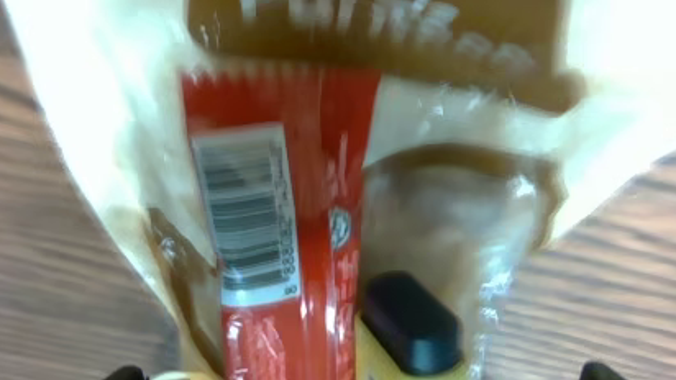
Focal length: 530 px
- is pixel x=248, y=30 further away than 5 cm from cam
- Yes
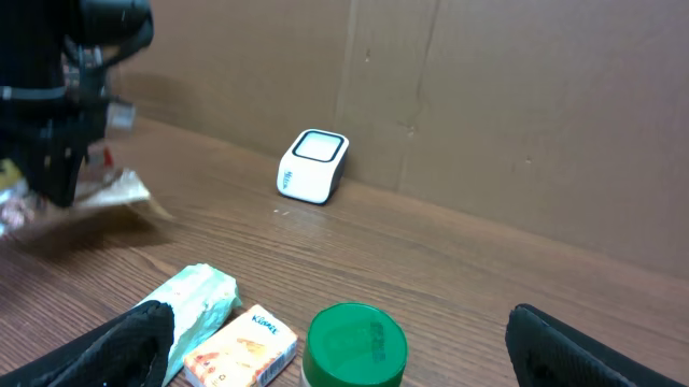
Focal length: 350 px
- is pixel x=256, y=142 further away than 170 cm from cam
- No
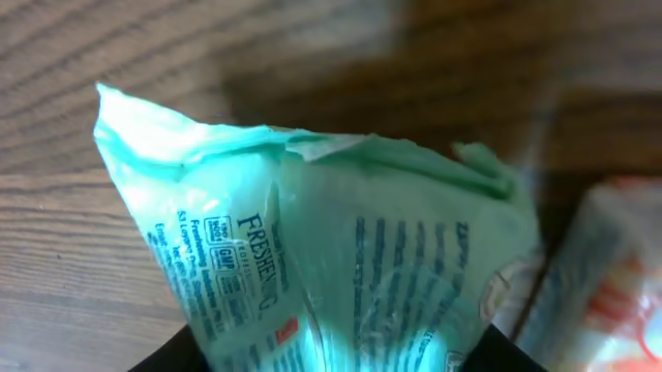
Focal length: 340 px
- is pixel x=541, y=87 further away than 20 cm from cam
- No
